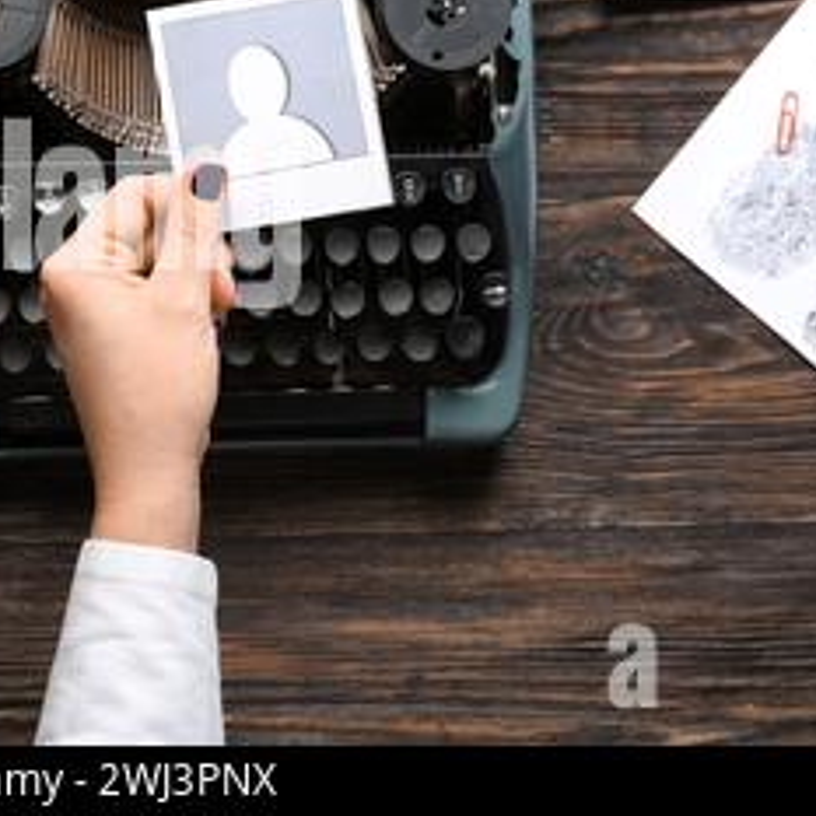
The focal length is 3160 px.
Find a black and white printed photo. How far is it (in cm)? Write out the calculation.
Position in the image: (274, 99)
Endpoints: (204, 1), (355, 208)
Apparent span = sqrt((355 - 204)**2 + (208 - 1)**2) = 256 px
True span ~ 10.5 cm
Distance = focal length * true span / apparent span = 3160 * 10.5 / 256 = 129.6 cm
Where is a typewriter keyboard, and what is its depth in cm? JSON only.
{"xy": [285, 295], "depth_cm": 131.4}
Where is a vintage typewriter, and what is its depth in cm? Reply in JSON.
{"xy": [71, 68], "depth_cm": 132.1}
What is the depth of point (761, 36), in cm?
141.5
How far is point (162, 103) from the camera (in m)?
1.301
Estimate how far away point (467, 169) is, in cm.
130.7
